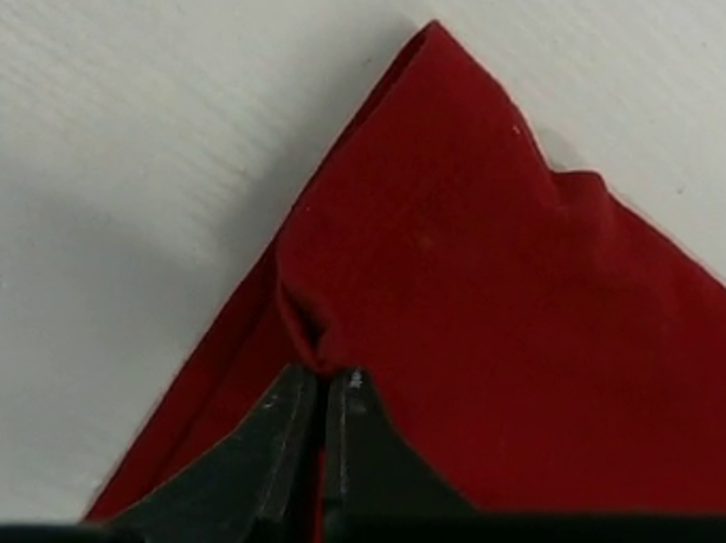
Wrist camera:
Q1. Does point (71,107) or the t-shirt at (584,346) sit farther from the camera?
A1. The t-shirt at (584,346).

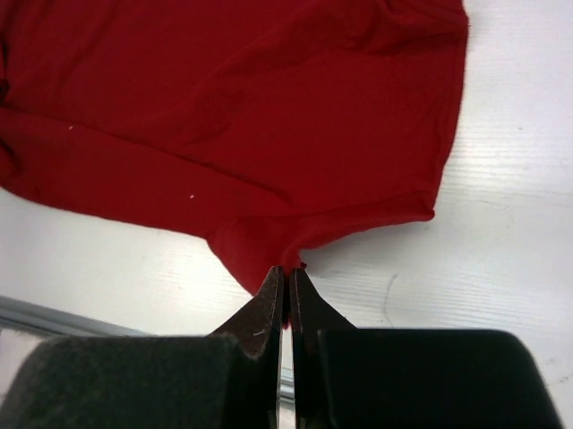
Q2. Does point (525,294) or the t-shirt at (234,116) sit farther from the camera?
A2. The t-shirt at (234,116).

